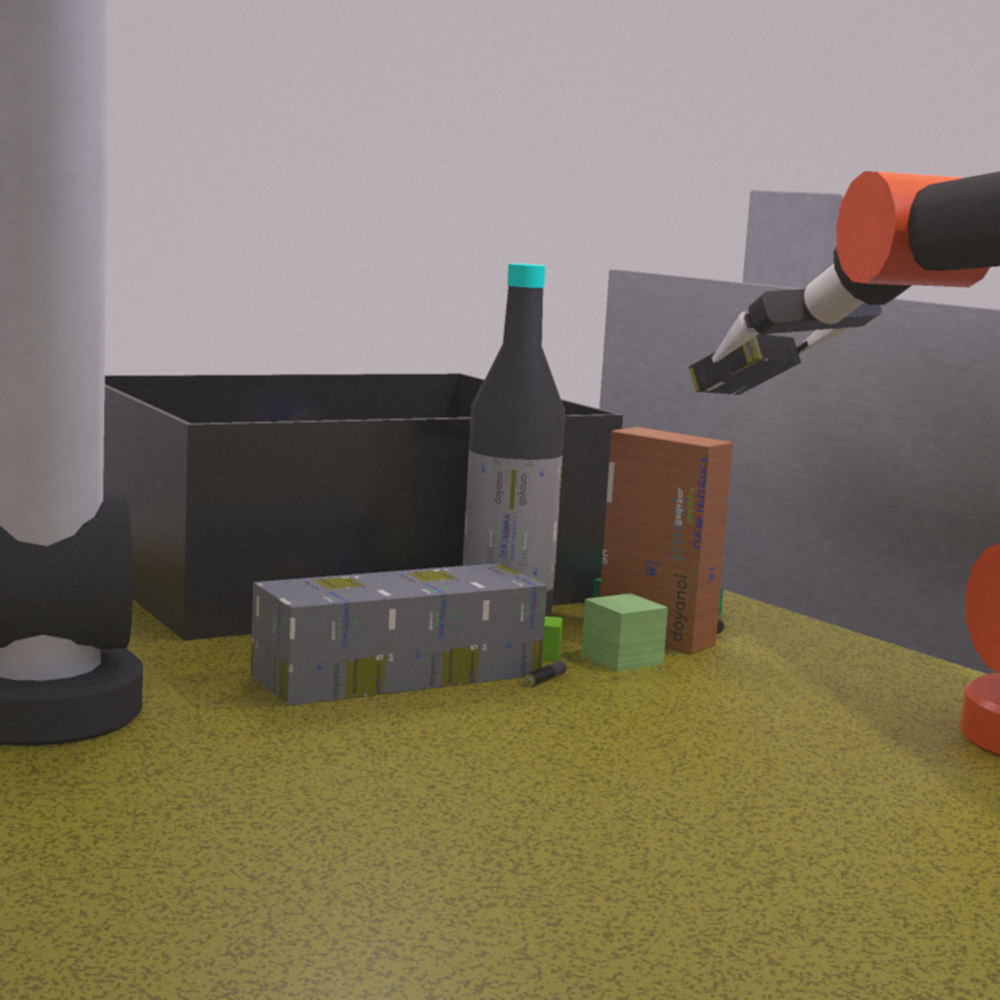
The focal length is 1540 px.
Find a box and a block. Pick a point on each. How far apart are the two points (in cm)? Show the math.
Box: at (745, 365), depth ≈ 146.1 cm
Block: at (624, 632), depth ≈ 118.0 cm
Offset in the image plane ≈ 26.7 cm
Depth offset = 146.1 - 118.0 = 28.1 cm
Distance = sqrt(offset in the image plane^2 + depth offset^2) = sqrt(26.7^2 + 28.1^2) = 38.8 cm
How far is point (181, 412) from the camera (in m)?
1.469
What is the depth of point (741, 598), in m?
1.432
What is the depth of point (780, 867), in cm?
84.4
